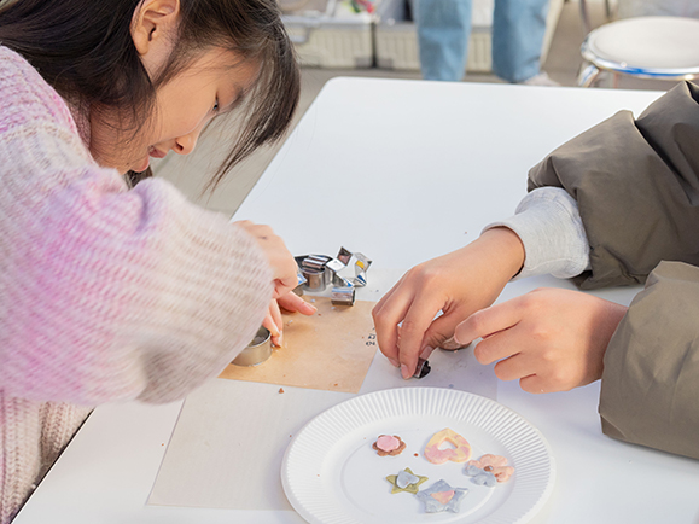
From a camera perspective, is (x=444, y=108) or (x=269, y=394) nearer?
(x=269, y=394)

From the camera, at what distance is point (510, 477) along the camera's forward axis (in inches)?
22.3

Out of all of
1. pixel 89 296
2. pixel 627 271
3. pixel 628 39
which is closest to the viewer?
pixel 89 296

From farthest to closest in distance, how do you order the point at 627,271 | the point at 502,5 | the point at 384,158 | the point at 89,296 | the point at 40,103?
the point at 502,5 → the point at 384,158 → the point at 627,271 → the point at 40,103 → the point at 89,296

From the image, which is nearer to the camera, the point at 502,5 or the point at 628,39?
the point at 628,39

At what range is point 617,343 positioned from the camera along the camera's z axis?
592 millimetres

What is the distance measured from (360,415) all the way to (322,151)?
2.00ft

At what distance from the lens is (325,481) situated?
574 millimetres

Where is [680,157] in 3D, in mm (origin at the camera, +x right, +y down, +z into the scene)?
(378, -119, 818)

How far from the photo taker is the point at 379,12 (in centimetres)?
313

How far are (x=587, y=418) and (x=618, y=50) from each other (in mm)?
1356

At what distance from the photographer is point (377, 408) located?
643 millimetres

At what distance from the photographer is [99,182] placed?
506 mm

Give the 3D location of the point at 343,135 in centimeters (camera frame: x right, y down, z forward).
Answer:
(-1, -21, 120)

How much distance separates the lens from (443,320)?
720 mm

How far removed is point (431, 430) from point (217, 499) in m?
0.19

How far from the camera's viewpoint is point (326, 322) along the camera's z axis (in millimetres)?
782

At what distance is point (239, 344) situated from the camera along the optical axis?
56cm

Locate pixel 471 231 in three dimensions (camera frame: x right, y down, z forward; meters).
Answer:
(0.15, -0.04, 0.91)

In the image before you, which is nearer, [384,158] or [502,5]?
[384,158]

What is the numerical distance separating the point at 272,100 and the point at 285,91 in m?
0.02

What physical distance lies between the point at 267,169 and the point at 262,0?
1.11 ft

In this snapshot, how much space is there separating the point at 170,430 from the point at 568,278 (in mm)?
468
